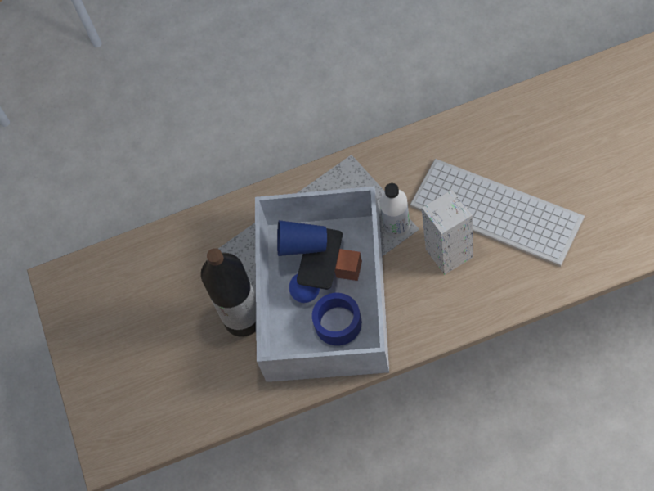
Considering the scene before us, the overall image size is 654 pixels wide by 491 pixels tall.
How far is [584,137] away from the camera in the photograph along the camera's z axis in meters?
2.71

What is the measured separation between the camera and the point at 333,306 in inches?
101.58

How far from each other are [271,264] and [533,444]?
88.0 cm

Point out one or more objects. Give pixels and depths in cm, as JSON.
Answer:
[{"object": "cube", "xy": [348, 264], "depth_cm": 257.6}]

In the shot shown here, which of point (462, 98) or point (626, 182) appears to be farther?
point (462, 98)

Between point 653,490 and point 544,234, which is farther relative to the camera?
point 653,490

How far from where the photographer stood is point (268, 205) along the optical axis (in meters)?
2.62

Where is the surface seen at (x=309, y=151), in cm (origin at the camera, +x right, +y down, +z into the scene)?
(-5.1, -27.3, 349.9)

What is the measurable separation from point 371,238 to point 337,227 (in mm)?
82

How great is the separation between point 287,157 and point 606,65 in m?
1.06

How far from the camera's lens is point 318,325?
252.1 cm

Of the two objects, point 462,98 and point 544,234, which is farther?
point 462,98

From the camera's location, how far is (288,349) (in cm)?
255.6

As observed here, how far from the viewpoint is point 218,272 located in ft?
7.71

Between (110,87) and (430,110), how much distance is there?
987 millimetres

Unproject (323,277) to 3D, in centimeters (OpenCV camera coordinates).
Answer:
(-0.8, 6.7, 254.0)

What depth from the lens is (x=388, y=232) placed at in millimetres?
2643

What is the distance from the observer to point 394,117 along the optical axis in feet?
11.54
